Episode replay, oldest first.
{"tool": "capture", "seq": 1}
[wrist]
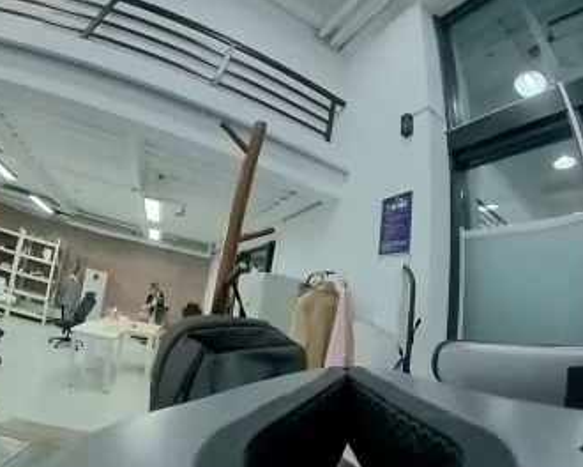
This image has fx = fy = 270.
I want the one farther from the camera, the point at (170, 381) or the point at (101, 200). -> the point at (101, 200)
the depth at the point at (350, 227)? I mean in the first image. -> 7.7 ft
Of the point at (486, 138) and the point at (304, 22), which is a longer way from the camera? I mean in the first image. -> the point at (304, 22)
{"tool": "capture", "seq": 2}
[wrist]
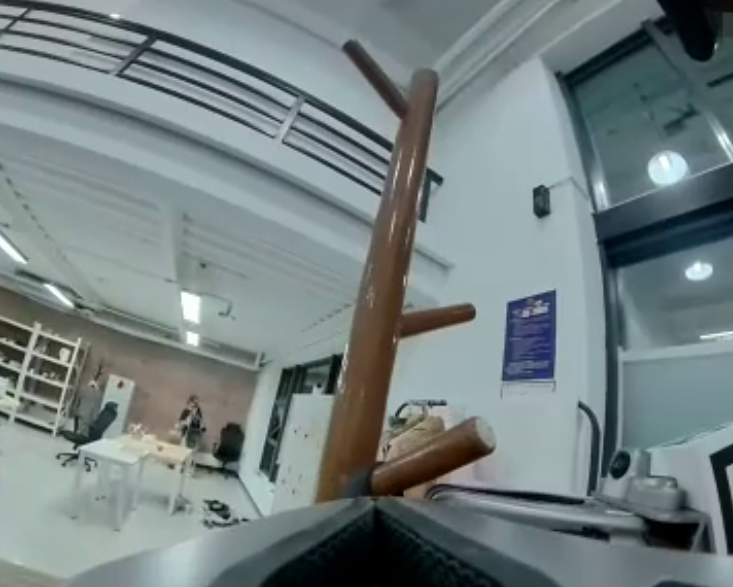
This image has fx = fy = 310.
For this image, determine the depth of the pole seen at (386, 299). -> 0.7 ft
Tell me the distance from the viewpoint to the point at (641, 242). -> 4.7 ft
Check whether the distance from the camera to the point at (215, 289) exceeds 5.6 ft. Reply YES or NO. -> YES
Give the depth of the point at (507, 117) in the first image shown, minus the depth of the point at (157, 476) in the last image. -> -8.6 ft
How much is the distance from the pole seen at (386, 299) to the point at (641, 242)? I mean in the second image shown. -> 6.5 ft
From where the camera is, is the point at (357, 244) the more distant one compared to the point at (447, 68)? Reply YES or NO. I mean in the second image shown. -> NO
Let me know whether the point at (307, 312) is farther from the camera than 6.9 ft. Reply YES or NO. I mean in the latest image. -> YES
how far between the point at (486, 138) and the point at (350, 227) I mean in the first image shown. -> 4.4 ft
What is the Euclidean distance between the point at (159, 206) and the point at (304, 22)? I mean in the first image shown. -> 10.6 ft
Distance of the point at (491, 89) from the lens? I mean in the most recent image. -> 9.1 ft
